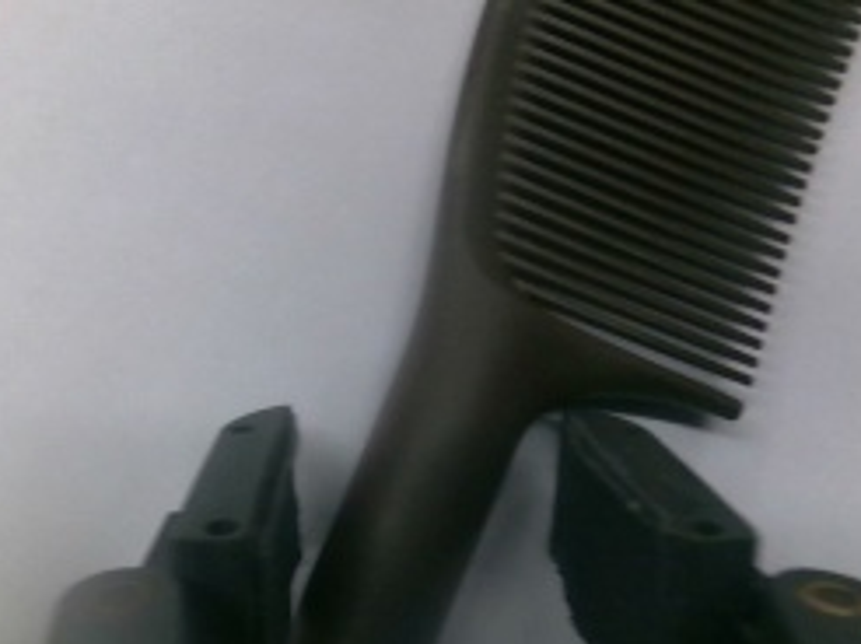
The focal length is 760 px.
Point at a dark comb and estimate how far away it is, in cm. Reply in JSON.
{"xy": [673, 96], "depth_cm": 10.4}
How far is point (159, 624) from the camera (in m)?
0.062
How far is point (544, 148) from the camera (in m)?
0.103
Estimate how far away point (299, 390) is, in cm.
11.1
